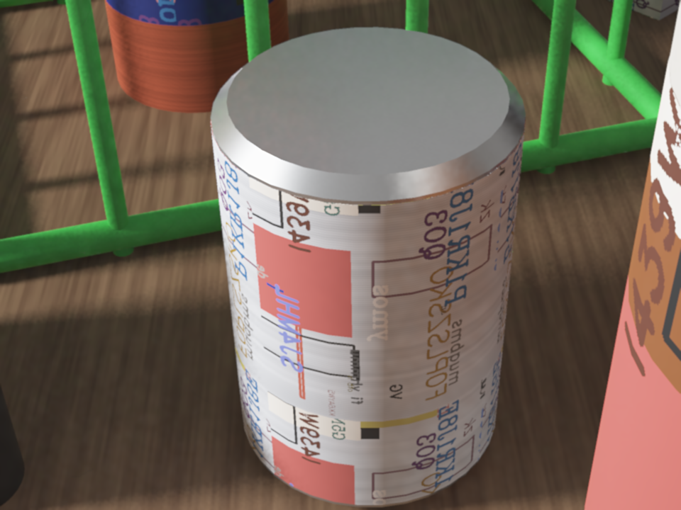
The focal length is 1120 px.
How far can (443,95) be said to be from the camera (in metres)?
0.261

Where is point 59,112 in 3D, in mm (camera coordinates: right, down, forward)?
(-117, -60, 467)

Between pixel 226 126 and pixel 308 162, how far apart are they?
0.083ft

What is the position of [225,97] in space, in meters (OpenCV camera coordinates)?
(-0.027, -0.037, 0.263)

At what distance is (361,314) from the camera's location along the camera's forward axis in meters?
0.256

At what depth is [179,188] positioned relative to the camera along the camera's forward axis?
16.66 inches

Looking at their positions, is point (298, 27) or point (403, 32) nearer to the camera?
point (403, 32)

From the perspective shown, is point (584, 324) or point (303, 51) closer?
point (303, 51)

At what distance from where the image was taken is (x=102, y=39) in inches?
20.30

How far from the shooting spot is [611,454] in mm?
220

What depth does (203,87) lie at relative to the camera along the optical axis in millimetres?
457

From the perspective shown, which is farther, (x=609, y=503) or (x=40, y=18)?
(x=40, y=18)

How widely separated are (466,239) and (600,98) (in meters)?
0.239

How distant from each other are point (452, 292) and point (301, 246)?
1.50 inches

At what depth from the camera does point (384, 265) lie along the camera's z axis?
0.247 metres

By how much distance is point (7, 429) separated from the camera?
30.2 centimetres

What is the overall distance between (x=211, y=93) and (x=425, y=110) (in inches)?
8.60
